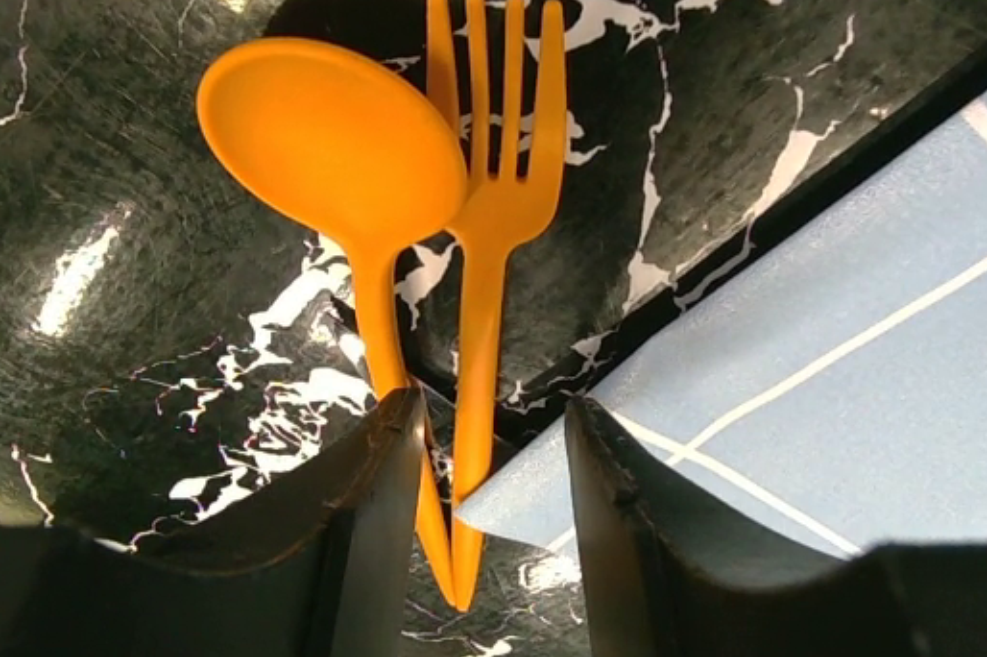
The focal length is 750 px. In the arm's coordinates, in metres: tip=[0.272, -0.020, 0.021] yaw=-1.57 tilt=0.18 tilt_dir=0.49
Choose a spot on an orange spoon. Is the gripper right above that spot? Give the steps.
Orange spoon: at (319, 131)
Spot straight below the gripper: (496, 398)
Offset right in the image: about -0.026 m
Offset up in the image: about 0.061 m
Image right, in the arm's axes = (cos(yaw), sin(yaw)) = (cos(-1.57), sin(-1.57)) = (0.001, -1.000)
Image up, in the arm's axes = (-sin(yaw), cos(yaw)) = (1.000, 0.001)
Move = offset right * image right + offset up * image up = -0.026 * (0.001, -1.000) + 0.061 * (1.000, 0.001) = (0.061, 0.026) m
Target = tip + move = (0.272, -0.020) + (0.061, 0.026) = (0.333, 0.006) m
Distance to move = sqrt(0.061^2 + 0.026^2) = 0.066 m
Lined up (within 0.02 m)? 0.066 >= 0.02, so no
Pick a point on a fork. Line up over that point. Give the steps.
Fork: at (507, 212)
Spot straight below the gripper: (496, 398)
Offset right in the image: about 0.001 m
Offset up in the image: about 0.042 m
Image right, in the arm's axes = (cos(yaw), sin(yaw)) = (cos(-1.57), sin(-1.57)) = (0.001, -1.000)
Image up, in the arm's axes = (-sin(yaw), cos(yaw)) = (1.000, 0.001)
Move = offset right * image right + offset up * image up = 0.001 * (0.001, -1.000) + 0.042 * (1.000, 0.001) = (0.042, -0.001) m
Target = tip + move = (0.272, -0.020) + (0.042, -0.001) = (0.314, -0.021) m
Distance to move = sqrt(0.042^2 + (-0.001)^2) = 0.042 m
Lined up already (within 0.02 m)? 0.042 >= 0.02, so no
